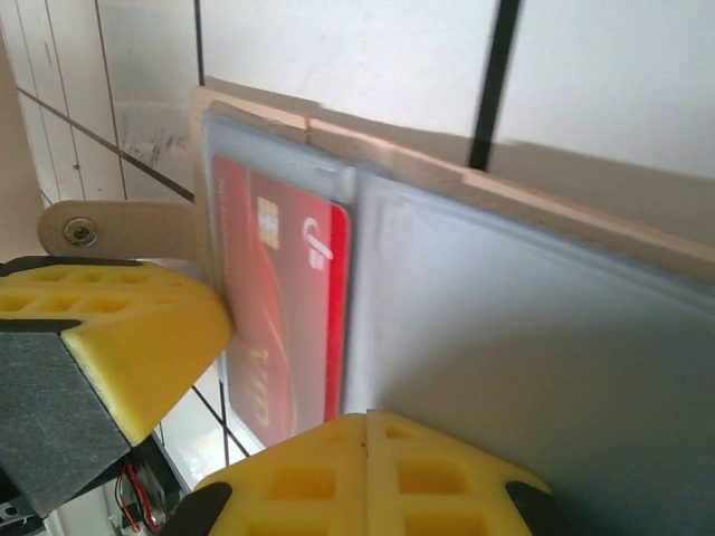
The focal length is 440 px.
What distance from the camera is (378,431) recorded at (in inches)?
3.12

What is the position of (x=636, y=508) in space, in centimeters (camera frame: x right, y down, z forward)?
(3.9, 3.3, 6.0)

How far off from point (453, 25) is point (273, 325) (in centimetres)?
8.1

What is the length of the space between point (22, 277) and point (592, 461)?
0.149 m

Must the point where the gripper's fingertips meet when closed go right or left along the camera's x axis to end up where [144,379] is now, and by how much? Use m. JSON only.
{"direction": "left", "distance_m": 0.056}

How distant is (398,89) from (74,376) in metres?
0.096

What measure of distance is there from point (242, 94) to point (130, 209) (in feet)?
0.201

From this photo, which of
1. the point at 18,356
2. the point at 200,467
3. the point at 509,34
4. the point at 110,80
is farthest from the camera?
the point at 200,467

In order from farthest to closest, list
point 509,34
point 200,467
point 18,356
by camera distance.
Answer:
point 200,467
point 18,356
point 509,34

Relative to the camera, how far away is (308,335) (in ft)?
0.339

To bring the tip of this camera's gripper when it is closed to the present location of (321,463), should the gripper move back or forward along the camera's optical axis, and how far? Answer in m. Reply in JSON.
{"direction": "back", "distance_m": 0.023}

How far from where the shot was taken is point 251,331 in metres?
0.128

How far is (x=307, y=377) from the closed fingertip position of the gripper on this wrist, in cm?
2.3

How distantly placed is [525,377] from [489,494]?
18 mm

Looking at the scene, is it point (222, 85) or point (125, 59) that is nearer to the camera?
point (222, 85)

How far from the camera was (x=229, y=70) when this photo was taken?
0.118 m

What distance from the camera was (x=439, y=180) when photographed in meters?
0.073

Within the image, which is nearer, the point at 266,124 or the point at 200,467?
the point at 266,124

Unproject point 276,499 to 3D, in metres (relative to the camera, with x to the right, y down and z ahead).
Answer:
(-0.012, 0.034, 0.065)

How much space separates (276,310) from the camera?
113 mm

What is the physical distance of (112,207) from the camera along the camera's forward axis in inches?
5.69

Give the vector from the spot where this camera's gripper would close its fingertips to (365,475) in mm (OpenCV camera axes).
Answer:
(-1, -4, -28)

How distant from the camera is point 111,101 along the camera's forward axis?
20.3 centimetres

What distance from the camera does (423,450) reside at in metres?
0.072

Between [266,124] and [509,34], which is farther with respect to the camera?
[266,124]

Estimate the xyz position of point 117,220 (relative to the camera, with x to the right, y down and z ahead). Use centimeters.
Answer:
(-8.0, -1.7, 14.6)
